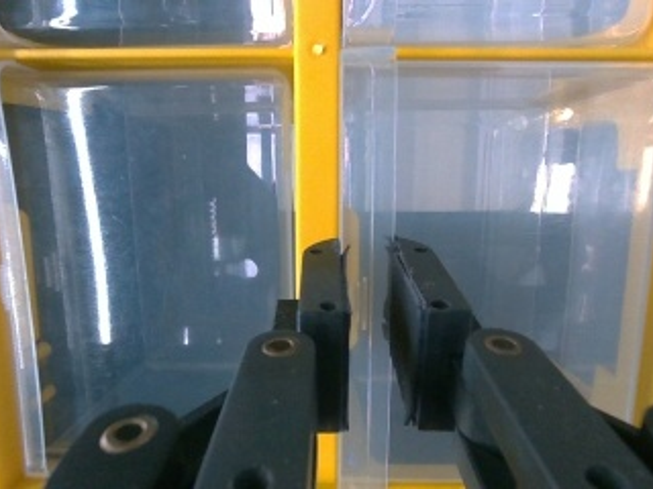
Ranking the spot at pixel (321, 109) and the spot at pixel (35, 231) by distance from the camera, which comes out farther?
the spot at pixel (35, 231)

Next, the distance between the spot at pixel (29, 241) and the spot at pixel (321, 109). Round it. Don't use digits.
nine centimetres

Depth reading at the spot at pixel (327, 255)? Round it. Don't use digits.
nine centimetres

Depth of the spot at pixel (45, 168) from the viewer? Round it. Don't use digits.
ten centimetres

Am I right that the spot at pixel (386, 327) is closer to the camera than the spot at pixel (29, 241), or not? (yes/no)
yes

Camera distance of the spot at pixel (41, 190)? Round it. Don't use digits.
eleven centimetres

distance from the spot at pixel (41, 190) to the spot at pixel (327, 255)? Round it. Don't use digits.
eight centimetres

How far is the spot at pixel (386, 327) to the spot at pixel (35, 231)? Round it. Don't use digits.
ten centimetres

